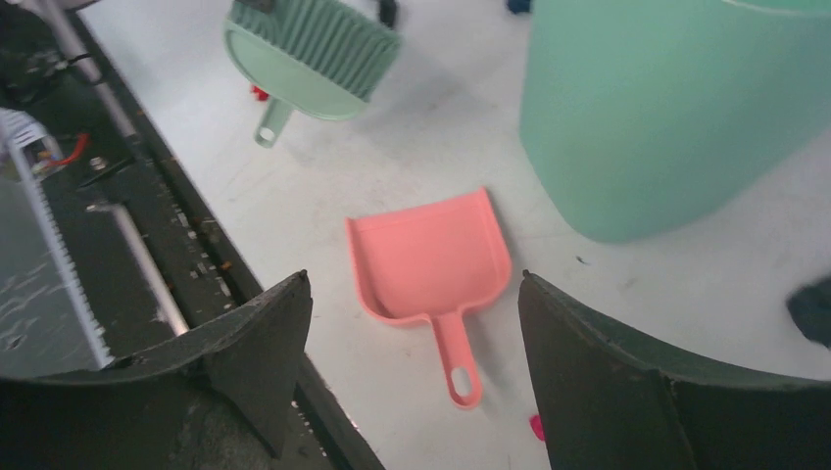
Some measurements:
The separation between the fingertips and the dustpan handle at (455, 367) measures 20.8cm.
